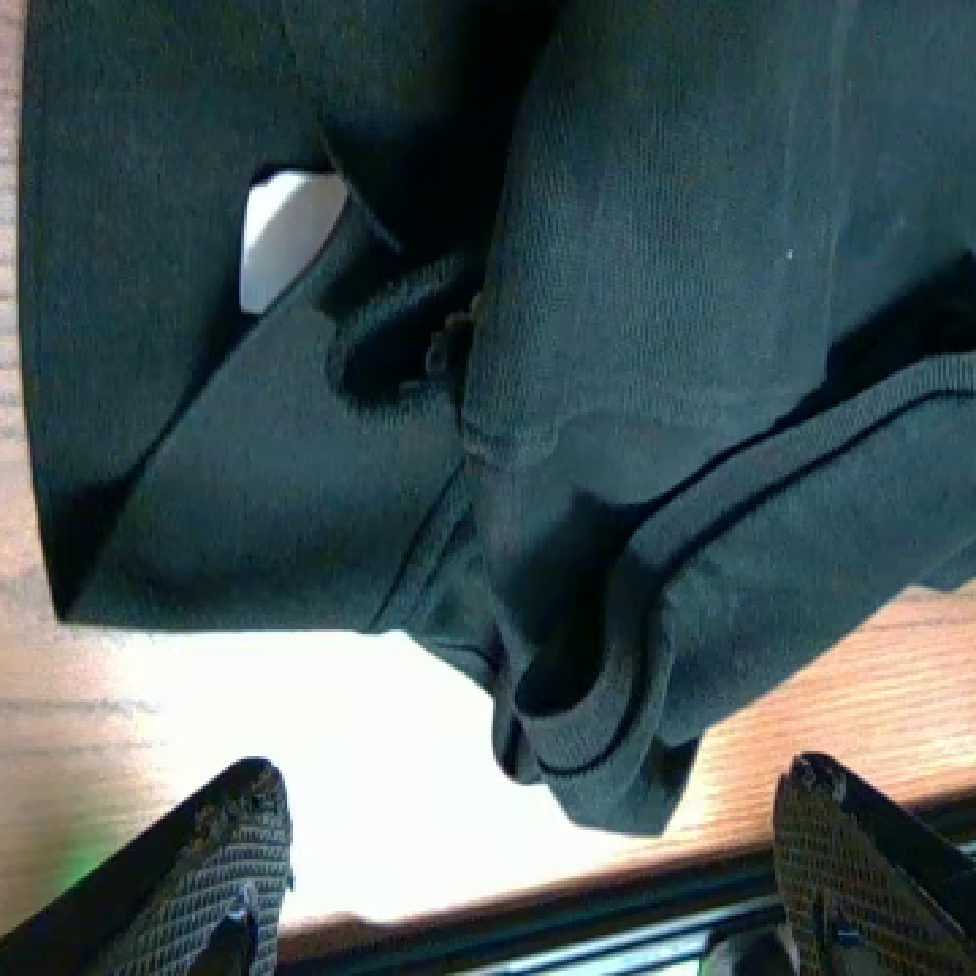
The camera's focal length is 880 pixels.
Suppose two copies of the small white tag seen at (x=296, y=201) slid sideways at the same speed in opposite directions. Which way, left or right, is the one that exits the photo first going?
Answer:
Left
Dragging the dark fabric seen at (x=917, y=269) to the right in the image: toward the centre or away from the centre?
Answer:
Away from the centre
